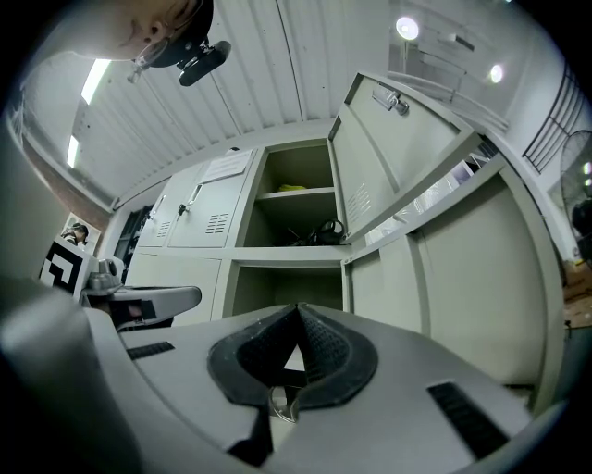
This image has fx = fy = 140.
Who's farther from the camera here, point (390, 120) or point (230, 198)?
When point (390, 120) and point (230, 198) are compared by camera distance, the farther is point (230, 198).
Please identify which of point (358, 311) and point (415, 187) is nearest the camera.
Of point (358, 311) and point (415, 187), the camera is closer to point (415, 187).
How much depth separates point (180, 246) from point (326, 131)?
Subtracting the depth of point (180, 246) from that of point (326, 131) gives 829 millimeters.
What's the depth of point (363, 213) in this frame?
Point (363, 213) has a depth from the camera of 239 millimeters.
